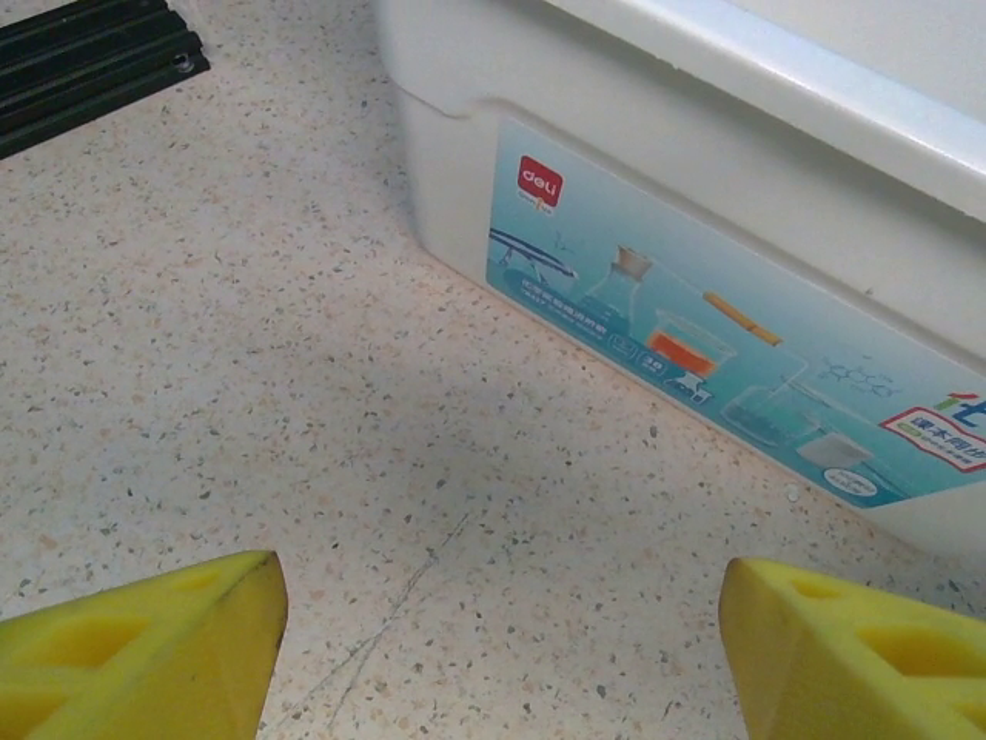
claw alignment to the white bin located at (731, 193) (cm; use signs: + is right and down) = [+5.8, -4.3]
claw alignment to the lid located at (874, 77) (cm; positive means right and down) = [+6.8, -7.1]
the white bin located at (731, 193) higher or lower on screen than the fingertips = higher
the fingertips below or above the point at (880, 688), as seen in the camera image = above
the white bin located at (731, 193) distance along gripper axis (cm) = 9.1
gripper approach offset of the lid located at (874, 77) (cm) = 5.6
